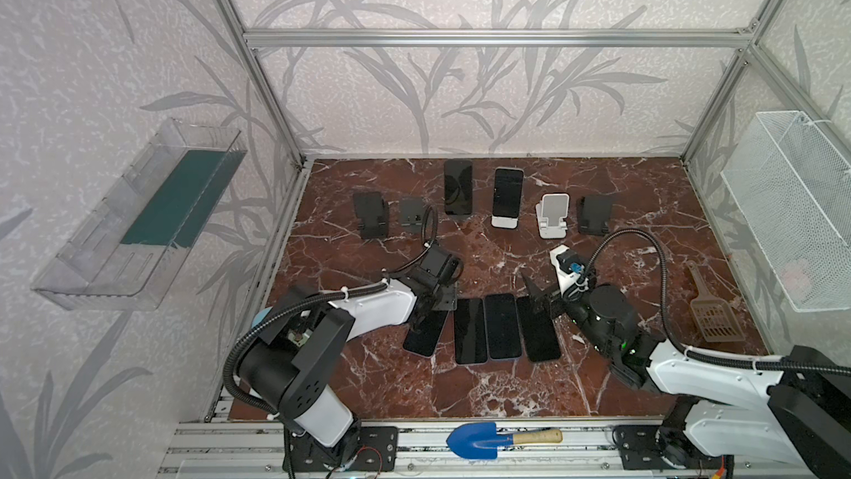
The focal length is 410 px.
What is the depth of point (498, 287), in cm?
97.5
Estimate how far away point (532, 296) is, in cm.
74.4
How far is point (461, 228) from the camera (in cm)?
108.6
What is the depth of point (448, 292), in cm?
86.6
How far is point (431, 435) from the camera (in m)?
0.785
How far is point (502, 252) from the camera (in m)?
1.035
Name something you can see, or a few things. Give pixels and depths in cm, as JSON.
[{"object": "black folding stand", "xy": [594, 211], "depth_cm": 103.7}, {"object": "blue-edged phone", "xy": [501, 308], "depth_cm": 92.6}, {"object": "blue trowel wooden handle", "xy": [479, 440], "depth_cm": 77.0}, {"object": "white stand", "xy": [553, 212], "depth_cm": 103.7}, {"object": "brown slotted tray", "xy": [716, 320], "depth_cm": 92.0}, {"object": "aluminium front rail", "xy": [587, 449], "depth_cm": 77.1}]
